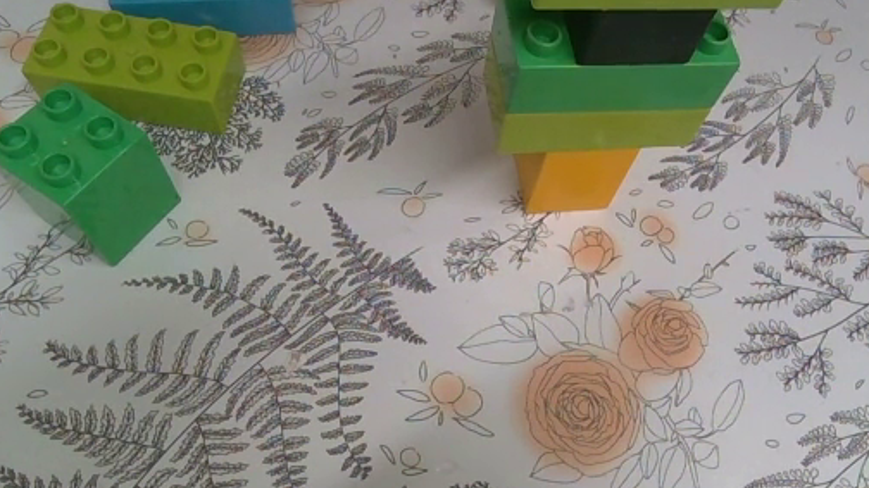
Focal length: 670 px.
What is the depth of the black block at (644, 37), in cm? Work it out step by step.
Real size: about 3.4 cm
Opposite edges: (569, 37), (702, 37)
Apparent size = 702 - 569 = 133 px
Distance = focal length * real size / apparent size = 670 * 3.4 / 133 = 17.1 cm
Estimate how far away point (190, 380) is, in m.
0.205
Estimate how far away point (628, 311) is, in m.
0.233
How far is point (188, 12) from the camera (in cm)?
24.6
